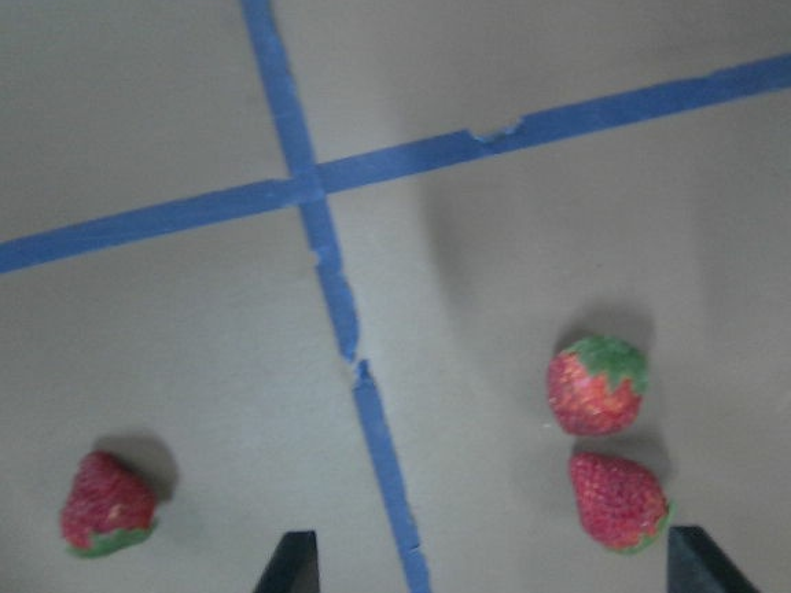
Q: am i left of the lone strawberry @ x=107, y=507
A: No.
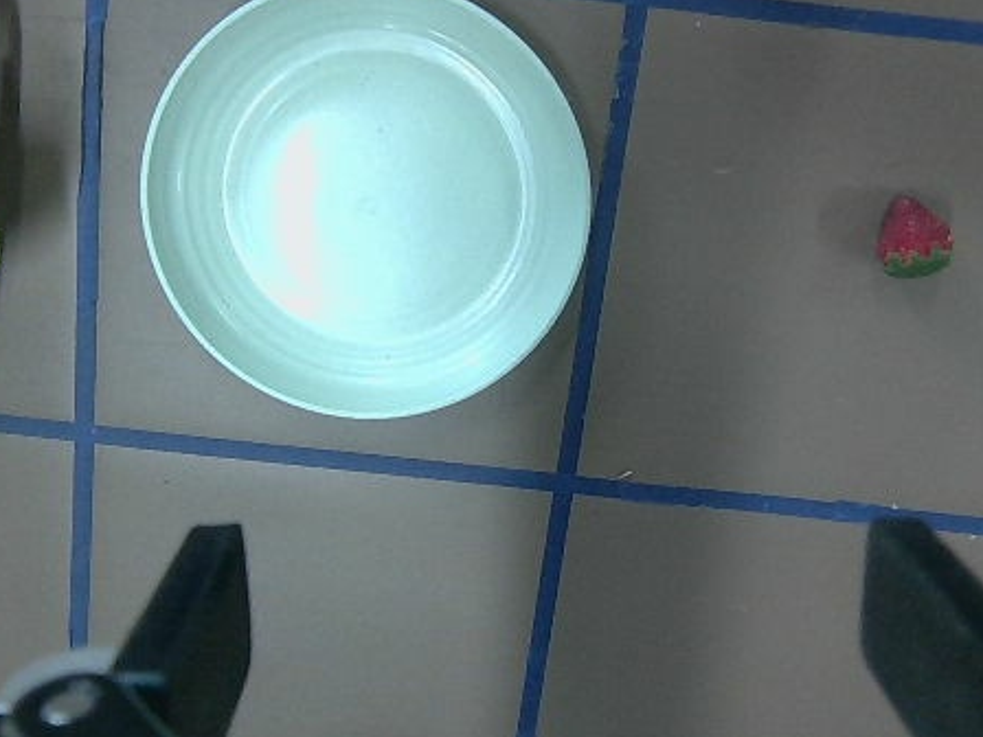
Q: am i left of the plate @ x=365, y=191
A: No.
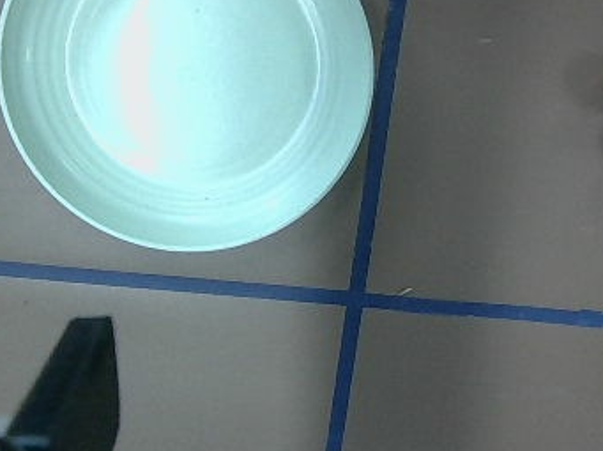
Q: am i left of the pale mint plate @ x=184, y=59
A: No.
